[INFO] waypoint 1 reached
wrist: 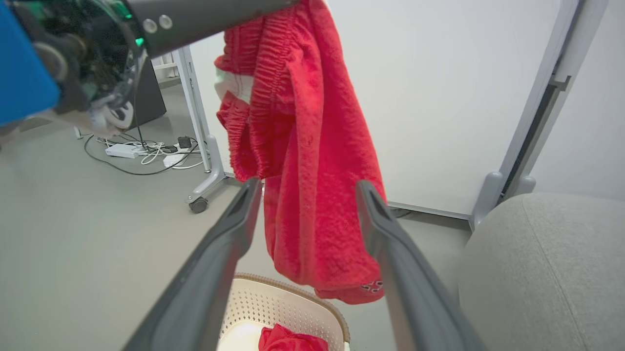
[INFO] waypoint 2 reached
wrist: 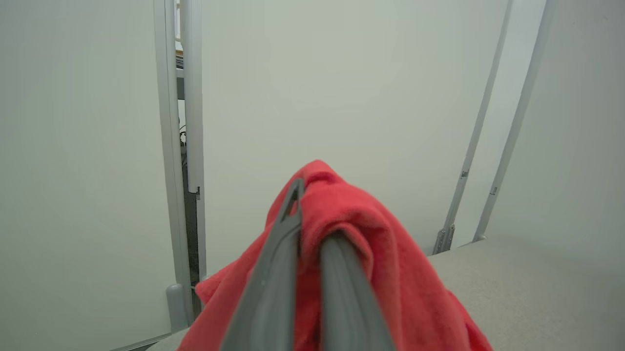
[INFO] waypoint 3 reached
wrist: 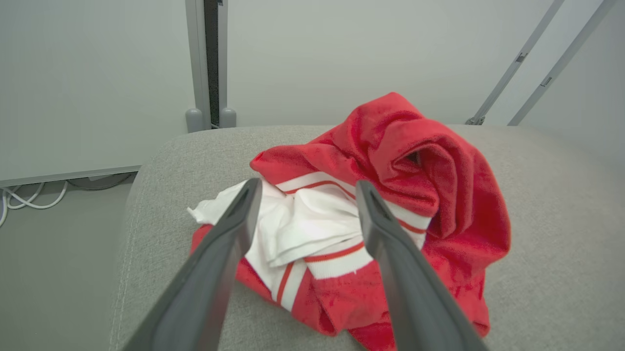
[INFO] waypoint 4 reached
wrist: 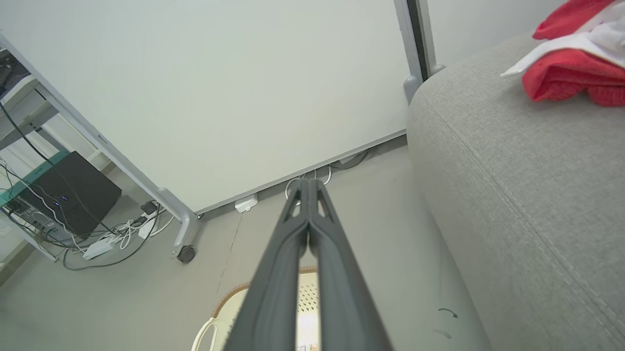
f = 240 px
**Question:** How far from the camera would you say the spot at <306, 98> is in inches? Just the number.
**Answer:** 27.7

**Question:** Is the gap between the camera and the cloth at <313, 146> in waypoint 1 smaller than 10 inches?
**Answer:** yes

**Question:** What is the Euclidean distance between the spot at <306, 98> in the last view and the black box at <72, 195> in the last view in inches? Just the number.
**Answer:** 71.7

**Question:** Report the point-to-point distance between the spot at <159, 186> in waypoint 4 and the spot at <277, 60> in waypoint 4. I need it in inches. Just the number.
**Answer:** 25.7

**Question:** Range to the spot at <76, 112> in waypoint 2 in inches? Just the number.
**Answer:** 15.7

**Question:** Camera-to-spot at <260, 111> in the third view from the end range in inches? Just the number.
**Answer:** 21.5

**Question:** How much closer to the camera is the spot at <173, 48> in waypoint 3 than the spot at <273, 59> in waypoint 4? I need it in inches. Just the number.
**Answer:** 6.6

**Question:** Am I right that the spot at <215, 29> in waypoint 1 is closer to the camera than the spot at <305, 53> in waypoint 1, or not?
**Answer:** yes

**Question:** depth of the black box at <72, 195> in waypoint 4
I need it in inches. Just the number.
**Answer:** 60.4

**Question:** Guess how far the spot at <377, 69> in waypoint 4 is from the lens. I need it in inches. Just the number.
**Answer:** 25.9

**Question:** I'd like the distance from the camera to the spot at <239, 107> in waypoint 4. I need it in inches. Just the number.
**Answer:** 28.2

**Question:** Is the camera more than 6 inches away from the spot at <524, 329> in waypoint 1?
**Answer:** yes

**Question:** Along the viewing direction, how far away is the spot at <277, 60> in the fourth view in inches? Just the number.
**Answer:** 25.1

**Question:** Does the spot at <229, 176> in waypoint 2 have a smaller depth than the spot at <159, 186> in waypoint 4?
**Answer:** yes

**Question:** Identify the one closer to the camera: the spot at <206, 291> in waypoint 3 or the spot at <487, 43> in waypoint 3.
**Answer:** spot at <206, 291> in waypoint 3

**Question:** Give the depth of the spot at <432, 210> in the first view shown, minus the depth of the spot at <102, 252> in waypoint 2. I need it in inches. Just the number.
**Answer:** 10.7

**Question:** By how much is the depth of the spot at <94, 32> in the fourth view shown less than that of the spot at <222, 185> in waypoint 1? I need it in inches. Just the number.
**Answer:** 18.6

